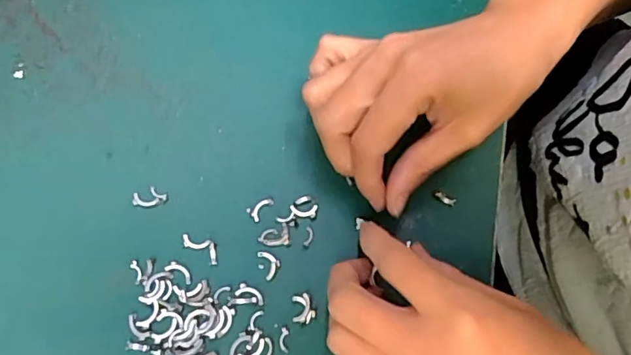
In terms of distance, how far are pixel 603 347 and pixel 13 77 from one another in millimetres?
375

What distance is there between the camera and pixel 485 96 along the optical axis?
0.758 ft

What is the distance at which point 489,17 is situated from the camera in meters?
0.242

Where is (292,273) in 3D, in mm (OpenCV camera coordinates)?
(-12, 48, 257)

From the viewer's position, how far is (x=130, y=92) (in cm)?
29.5

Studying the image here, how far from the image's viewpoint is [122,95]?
29.3 centimetres

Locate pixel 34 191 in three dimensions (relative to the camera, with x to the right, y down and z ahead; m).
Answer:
(-0.146, 0.007, 0.268)

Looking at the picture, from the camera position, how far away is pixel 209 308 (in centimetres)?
24.7

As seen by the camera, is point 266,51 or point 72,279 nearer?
point 72,279

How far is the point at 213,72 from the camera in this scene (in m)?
0.305

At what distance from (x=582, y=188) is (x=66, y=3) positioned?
310 millimetres

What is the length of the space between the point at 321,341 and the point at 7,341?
0.145m

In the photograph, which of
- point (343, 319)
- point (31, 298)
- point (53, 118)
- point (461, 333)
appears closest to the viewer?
point (461, 333)

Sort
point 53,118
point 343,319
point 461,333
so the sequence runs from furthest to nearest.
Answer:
point 53,118 > point 343,319 > point 461,333

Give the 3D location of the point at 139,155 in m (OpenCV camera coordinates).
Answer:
(-0.095, -0.012, 0.280)

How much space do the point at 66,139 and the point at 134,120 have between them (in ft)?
0.122

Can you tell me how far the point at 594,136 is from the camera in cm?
24.6

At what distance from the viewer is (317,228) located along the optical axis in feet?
0.874

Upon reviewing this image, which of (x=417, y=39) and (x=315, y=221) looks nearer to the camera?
(x=417, y=39)

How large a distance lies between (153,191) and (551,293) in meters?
0.261

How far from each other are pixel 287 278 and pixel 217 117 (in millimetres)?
100

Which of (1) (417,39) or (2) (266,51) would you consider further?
(2) (266,51)

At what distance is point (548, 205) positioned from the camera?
325 mm
